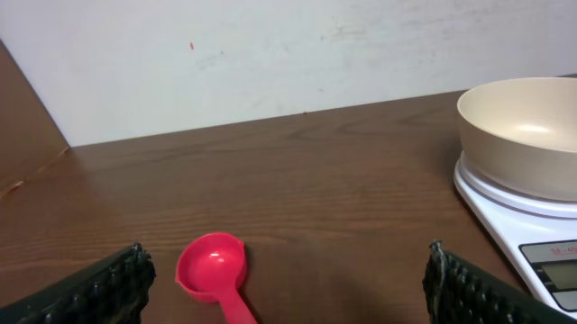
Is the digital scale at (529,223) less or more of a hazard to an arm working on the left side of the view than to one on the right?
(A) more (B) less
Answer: B
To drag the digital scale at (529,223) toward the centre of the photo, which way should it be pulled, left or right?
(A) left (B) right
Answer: A
